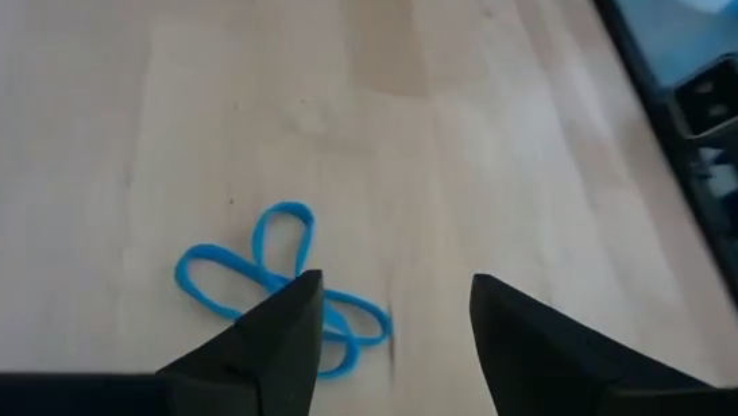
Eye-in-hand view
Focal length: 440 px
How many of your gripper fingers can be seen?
Two fingers
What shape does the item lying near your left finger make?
It makes several narrow loops that spread out from the middle, a bit like flower petals.
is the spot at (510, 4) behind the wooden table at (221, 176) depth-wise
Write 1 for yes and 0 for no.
1
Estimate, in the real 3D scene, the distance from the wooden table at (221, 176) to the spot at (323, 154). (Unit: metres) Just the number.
0.047
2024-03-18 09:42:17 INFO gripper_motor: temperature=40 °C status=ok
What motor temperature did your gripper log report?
40 °C
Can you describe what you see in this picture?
A looped blue band lies on a pale wooden surface near the black fingers of your gripper, with a dark-edged area at the upper right.
